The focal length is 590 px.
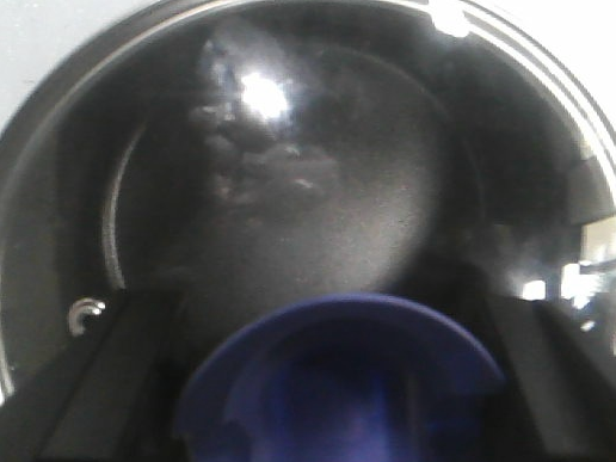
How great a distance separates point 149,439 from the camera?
9.1 centimetres

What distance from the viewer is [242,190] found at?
21.5 centimetres

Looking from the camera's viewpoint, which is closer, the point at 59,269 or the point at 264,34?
the point at 59,269

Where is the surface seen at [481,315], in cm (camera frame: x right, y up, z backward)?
(3.2, -1.6, -10.9)

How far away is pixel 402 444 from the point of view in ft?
0.36

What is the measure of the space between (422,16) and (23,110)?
12.2cm

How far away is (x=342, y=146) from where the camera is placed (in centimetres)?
21.4

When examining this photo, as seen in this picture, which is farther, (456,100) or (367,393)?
(456,100)

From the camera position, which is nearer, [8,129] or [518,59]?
[8,129]

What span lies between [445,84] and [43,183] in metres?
0.14

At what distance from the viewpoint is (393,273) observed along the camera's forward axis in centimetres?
22.7

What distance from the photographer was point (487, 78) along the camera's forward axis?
20.2cm

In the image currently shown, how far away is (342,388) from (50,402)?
0.05m

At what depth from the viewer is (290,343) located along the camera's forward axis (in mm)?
110

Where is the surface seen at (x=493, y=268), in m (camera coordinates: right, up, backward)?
(0.071, -0.014, -0.224)

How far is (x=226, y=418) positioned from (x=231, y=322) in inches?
4.75

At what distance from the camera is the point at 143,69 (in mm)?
177

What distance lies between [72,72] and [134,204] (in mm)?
80

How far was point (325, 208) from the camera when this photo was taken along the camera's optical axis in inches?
8.63

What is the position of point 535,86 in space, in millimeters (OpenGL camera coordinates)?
(77, 49, -197)

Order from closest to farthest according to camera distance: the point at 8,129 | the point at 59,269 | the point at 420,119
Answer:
the point at 8,129 < the point at 59,269 < the point at 420,119

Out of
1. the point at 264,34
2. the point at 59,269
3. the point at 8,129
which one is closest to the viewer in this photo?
the point at 8,129

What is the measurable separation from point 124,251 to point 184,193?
0.101ft
